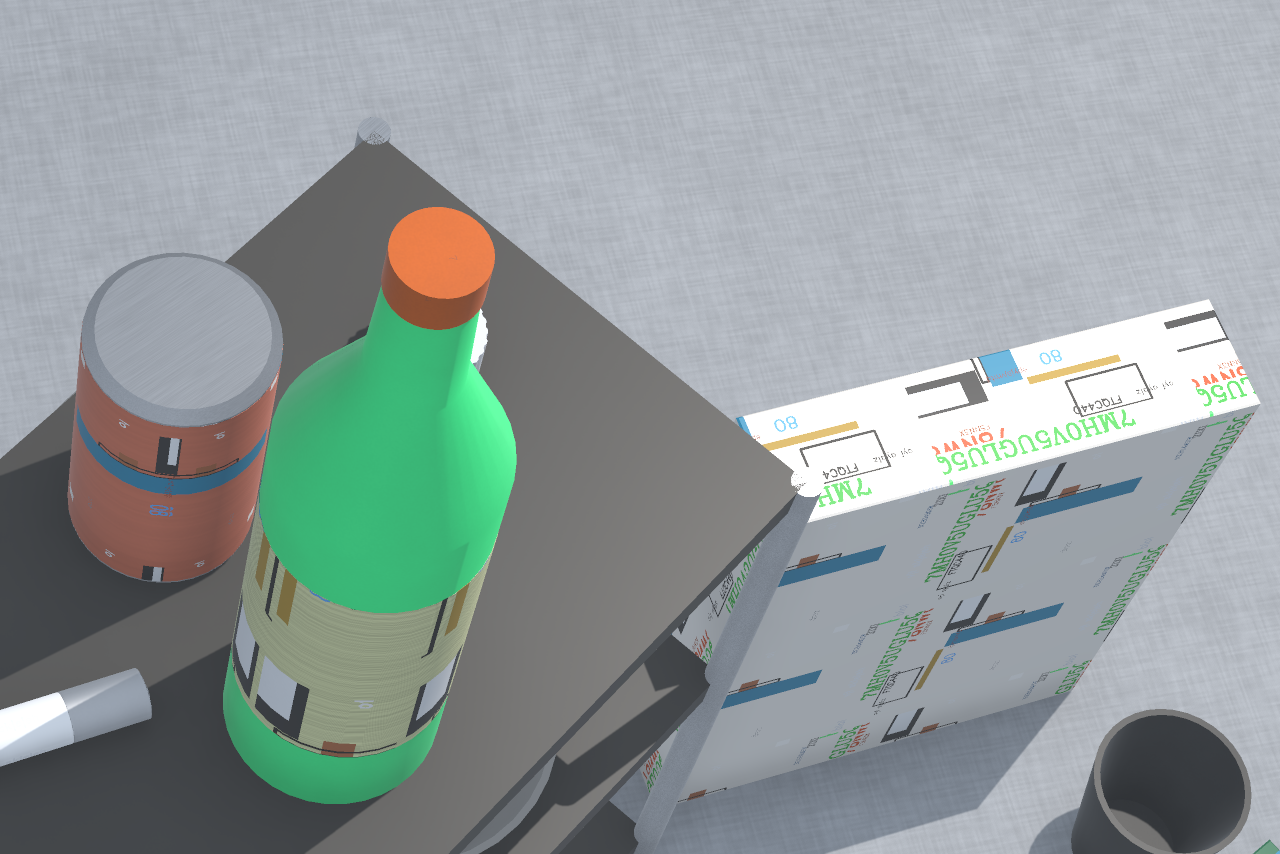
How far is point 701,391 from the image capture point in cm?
177.2

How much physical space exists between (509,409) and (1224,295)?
2.049 ft

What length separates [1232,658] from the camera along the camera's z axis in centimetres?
175.1

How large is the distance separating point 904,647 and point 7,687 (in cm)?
47.5

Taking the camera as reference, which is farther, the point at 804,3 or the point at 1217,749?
the point at 804,3

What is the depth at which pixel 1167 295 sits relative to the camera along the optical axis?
184.8 centimetres

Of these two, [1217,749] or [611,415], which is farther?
[1217,749]

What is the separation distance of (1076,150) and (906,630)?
405 millimetres

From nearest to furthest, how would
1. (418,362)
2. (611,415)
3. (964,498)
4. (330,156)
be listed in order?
(418,362), (611,415), (964,498), (330,156)

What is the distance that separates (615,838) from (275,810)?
406 mm

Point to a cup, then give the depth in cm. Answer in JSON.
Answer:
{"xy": [1163, 789], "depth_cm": 168.6}

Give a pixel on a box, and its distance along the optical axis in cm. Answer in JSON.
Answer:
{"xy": [966, 537], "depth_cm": 149.8}

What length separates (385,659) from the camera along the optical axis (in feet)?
3.777

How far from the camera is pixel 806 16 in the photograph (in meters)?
1.894

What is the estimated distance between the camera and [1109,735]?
1633 mm

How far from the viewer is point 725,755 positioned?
1.627m

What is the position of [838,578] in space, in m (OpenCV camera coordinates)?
(0.081, 0.062, 1.486)

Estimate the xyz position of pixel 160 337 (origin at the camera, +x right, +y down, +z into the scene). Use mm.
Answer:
(-157, -29, 1187)

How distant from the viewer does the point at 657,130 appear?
184.3cm
